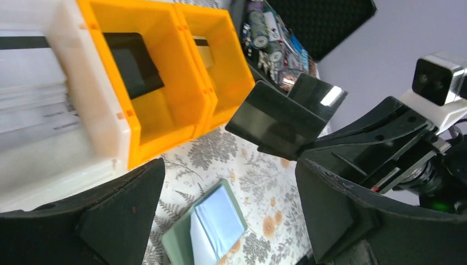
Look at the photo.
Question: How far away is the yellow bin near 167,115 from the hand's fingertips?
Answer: I'd put it at 23.2 centimeters.

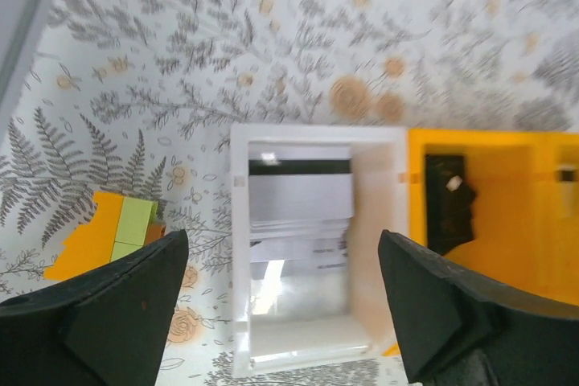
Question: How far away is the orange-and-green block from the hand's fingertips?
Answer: I'd put it at 14.4 centimeters.

